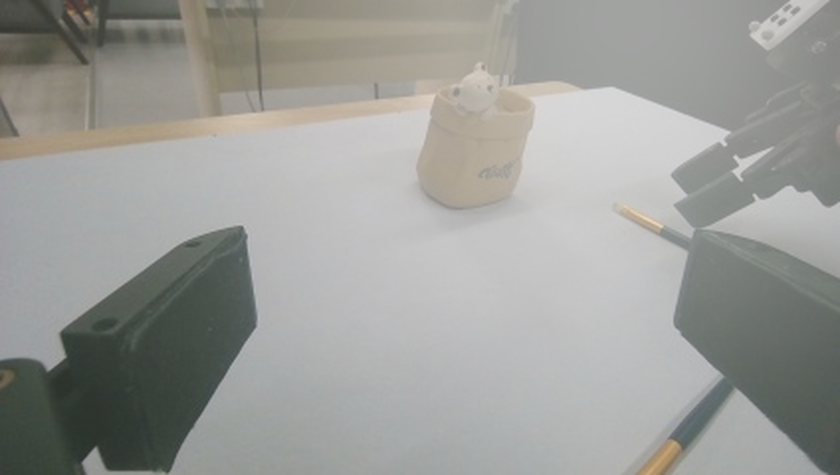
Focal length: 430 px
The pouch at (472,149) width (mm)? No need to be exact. 76mm
